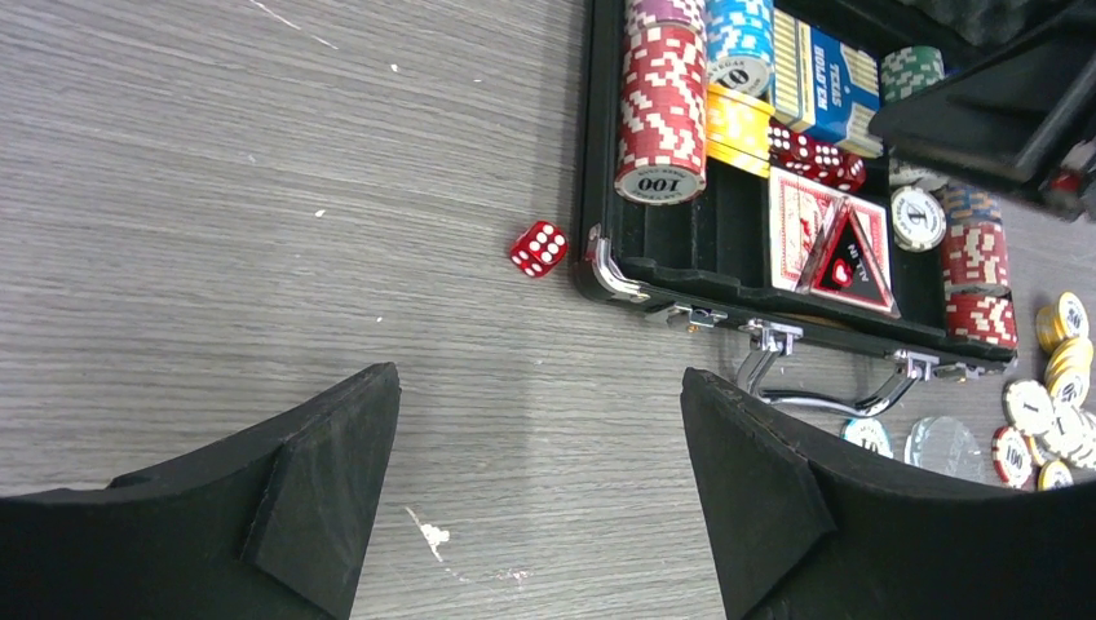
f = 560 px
Q1. Distance from the red die at pixel (539,248) to the grey table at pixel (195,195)?
A1. 12.5 cm

Q2. Does the red die measure less than 4 cm from side to side? Yes or no?
A2. yes

